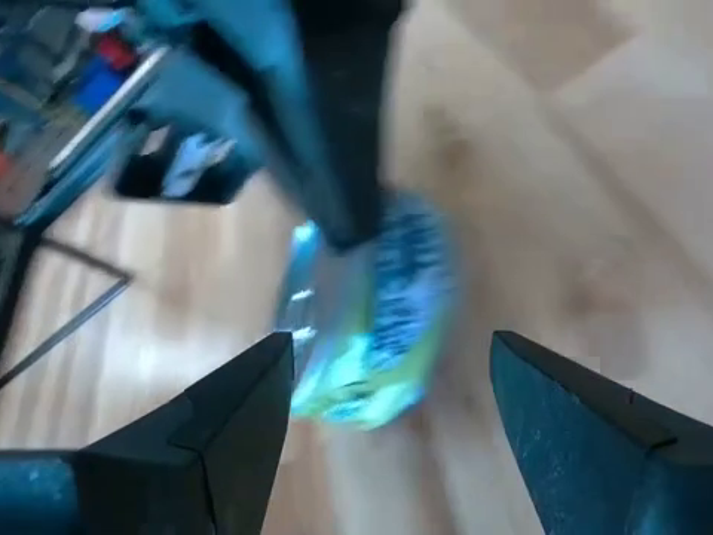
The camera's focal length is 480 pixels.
Measured from the camera, the spot at pixel (435, 445) is 16.1 centimeters away.
The estimated depth of the spot at pixel (77, 382) from the camera is 34.2 centimeters.
The estimated depth of the spot at pixel (584, 315) from the camera is 15.1 centimeters.
The distance from the spot at pixel (584, 315) to the spot at pixel (77, 382) is 34.0 centimeters.
The distance from the camera to the spot at pixel (208, 266) is 30.2 centimeters.
